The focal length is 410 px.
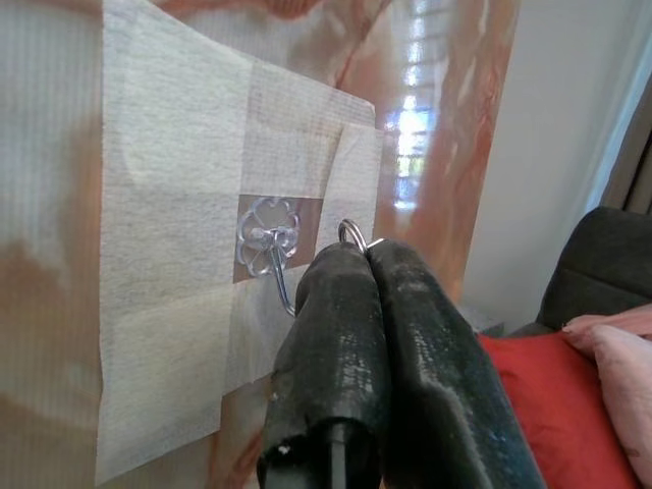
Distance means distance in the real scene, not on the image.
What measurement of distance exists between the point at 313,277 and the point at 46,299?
5.3 centimetres

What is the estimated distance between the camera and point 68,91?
7.6 centimetres

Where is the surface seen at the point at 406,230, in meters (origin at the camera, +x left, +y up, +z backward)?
(-0.040, 0.003, -0.198)

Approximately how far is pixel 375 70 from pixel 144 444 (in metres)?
0.138

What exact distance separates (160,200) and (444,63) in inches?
6.10

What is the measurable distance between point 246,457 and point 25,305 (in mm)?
92

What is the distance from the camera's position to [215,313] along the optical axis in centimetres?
11.3

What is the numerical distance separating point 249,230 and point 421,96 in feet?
0.355

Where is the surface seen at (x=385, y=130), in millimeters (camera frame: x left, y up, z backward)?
(-25, 42, -162)

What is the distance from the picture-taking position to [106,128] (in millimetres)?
82

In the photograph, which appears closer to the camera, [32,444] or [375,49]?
[32,444]

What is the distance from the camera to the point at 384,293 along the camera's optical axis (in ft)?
0.244

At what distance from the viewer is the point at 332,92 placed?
13.3 centimetres

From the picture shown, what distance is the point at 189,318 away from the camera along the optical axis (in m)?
0.107

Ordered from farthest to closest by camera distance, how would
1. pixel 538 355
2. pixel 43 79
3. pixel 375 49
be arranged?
pixel 538 355 > pixel 375 49 > pixel 43 79

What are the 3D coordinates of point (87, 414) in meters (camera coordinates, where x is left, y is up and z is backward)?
(0.054, -0.040, -0.092)

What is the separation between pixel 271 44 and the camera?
4.34 inches

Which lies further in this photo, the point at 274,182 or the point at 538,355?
the point at 538,355

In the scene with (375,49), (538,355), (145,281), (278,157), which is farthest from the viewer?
(538,355)

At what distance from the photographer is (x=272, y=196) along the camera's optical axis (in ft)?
0.397

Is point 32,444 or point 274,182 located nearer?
point 32,444

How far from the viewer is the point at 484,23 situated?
21.7 centimetres
